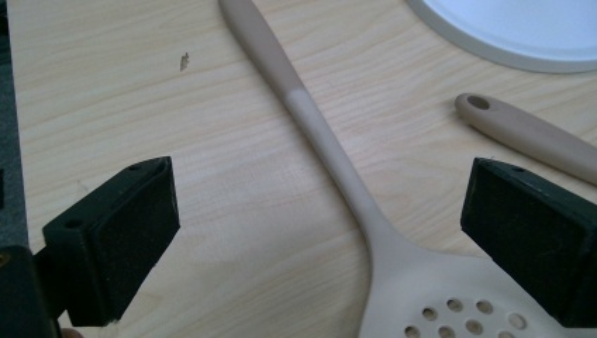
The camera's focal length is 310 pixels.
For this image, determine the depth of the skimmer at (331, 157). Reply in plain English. Its depth is about 0.168 m.
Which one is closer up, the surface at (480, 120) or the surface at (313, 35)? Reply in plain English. That would be the surface at (480, 120).
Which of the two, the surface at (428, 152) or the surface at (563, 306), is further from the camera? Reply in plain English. The surface at (428, 152) is farther.
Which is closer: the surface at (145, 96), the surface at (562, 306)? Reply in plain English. The surface at (562, 306) sits closer.
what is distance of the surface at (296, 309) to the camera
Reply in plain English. I'd estimate 0.152 m.
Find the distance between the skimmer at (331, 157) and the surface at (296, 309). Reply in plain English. Just about 0.081 m.
